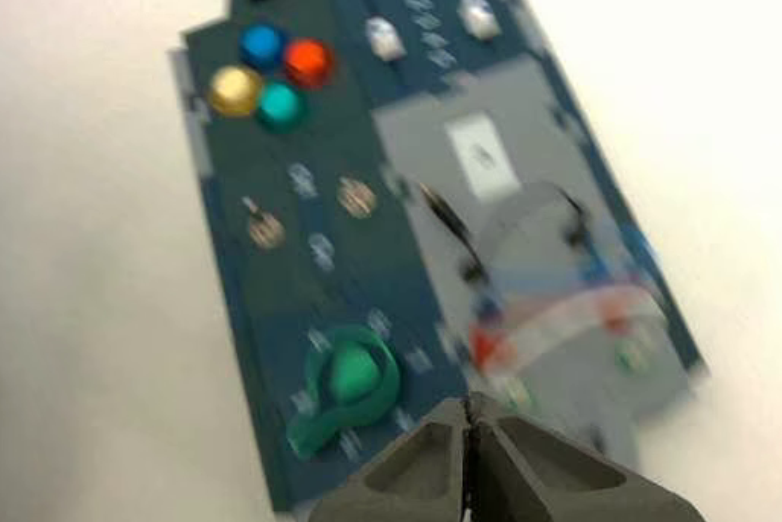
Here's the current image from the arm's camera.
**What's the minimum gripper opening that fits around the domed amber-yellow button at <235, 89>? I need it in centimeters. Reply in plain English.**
Width-wise, the domed amber-yellow button at <235, 89> comes in at 3.1 cm.

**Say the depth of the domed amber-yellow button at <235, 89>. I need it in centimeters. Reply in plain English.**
Seen from the camera, the domed amber-yellow button at <235, 89> lies at a depth of 38.7 cm.

